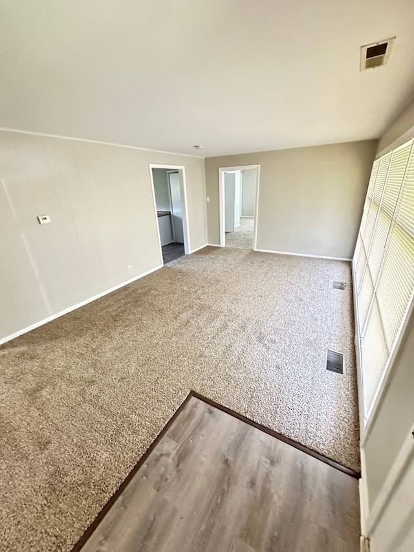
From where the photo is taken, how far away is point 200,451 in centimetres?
138

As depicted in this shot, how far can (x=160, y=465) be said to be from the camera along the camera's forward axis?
131cm

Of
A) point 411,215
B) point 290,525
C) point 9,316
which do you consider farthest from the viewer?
point 9,316

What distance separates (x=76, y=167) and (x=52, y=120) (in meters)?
0.87

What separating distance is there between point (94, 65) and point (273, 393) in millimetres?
2493

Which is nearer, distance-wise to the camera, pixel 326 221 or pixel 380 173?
pixel 380 173

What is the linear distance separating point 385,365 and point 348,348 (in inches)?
41.6

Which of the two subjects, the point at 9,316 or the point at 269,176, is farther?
the point at 269,176

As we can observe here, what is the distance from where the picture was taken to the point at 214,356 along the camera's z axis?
2129 mm

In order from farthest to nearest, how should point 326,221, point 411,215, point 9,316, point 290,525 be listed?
point 326,221 > point 9,316 > point 411,215 > point 290,525

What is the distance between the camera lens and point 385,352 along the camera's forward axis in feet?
4.32

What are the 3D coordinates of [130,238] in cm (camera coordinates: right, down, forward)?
(-138, -68, 379)

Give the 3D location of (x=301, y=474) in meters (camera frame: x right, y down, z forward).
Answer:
(0.57, 1.18, 1.24)

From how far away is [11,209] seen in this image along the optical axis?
233cm

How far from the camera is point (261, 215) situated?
497cm

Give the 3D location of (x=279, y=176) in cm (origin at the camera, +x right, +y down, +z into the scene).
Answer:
(157, -215, 452)

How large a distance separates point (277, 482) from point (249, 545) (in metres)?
0.31

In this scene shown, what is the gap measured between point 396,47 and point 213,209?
457 cm

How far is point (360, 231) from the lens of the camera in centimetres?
377

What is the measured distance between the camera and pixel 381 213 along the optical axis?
7.25 ft

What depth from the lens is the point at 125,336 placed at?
246 cm

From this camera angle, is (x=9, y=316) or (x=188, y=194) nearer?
(x=9, y=316)

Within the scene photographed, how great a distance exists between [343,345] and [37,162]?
4053 millimetres
